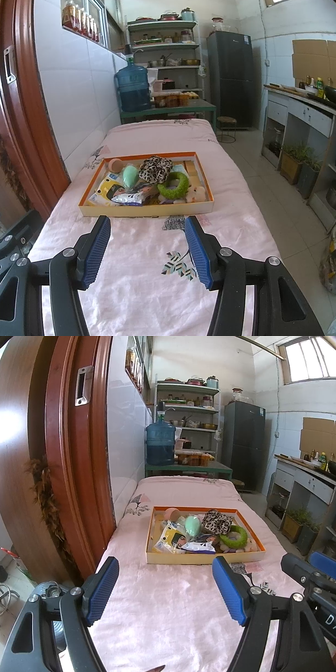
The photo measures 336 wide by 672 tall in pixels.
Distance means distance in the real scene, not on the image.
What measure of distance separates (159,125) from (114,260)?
2.394 ft

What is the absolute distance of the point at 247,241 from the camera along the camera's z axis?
0.920ft

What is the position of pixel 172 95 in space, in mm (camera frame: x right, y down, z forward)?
(48, -606, 1326)

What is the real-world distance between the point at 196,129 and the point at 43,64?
0.708 meters

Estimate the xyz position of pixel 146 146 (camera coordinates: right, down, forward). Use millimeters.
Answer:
(-88, -88, 680)

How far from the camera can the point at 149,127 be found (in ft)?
2.797

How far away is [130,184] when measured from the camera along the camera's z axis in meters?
0.391

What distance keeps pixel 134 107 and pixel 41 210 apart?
1.152m

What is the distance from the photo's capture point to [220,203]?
0.376 meters

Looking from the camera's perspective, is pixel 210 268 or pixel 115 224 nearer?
pixel 210 268

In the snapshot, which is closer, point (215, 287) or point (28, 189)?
point (215, 287)

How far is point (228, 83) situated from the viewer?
80.86 inches

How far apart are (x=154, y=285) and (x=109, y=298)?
0.248ft

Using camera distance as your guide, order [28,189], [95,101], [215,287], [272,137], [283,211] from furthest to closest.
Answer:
[272,137]
[283,211]
[95,101]
[28,189]
[215,287]

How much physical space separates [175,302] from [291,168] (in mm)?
1456

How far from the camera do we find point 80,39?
1.801 feet

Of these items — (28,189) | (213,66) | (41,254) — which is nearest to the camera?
(41,254)

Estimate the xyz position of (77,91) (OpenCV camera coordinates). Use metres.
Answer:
(-0.359, -0.319, 0.571)

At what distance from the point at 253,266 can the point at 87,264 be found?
0.274 ft

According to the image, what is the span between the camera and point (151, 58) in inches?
85.03

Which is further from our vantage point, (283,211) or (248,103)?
(248,103)

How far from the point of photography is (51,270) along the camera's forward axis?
54 mm

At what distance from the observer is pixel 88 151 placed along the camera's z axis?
0.675 meters
